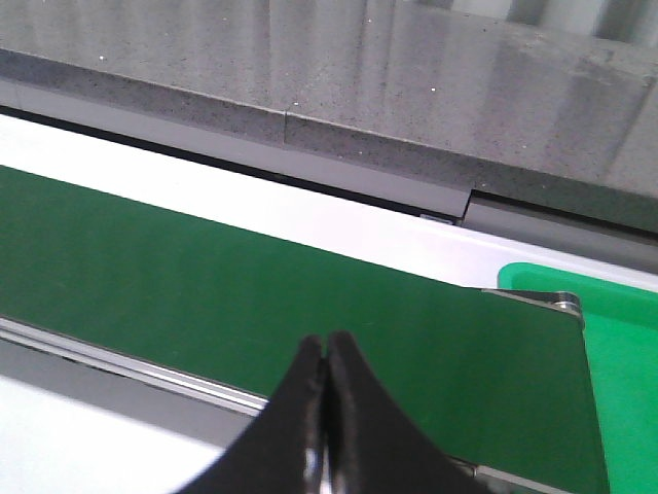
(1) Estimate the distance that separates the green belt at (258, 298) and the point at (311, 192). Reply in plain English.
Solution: Around 25.5 cm, point to point.
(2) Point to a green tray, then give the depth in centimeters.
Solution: (607, 341), 46.9 cm
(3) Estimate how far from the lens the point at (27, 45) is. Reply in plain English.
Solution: Depth: 61.2 cm.
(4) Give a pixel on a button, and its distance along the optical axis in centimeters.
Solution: There isn't a button in this view.
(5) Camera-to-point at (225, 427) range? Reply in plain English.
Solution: 35.9 cm or so.
